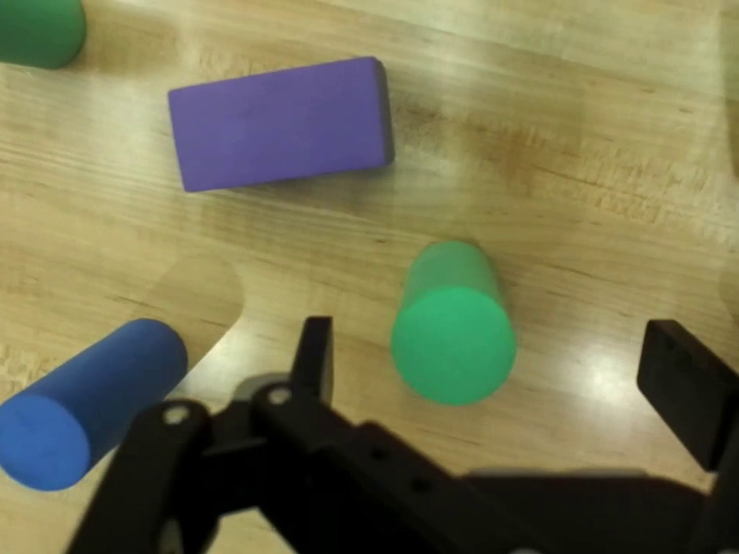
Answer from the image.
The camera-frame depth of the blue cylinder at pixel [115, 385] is 22.2 centimeters.
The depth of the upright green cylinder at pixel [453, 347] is 17.0 centimeters.
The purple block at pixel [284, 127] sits 19.8 centimeters from the camera.
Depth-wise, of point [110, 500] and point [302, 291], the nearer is point [110, 500].
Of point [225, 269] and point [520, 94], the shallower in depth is point [520, 94].
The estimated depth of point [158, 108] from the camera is 24.4 centimeters.
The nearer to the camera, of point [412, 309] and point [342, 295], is point [412, 309].
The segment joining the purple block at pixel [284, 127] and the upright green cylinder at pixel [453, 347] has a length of 9.6 centimeters.
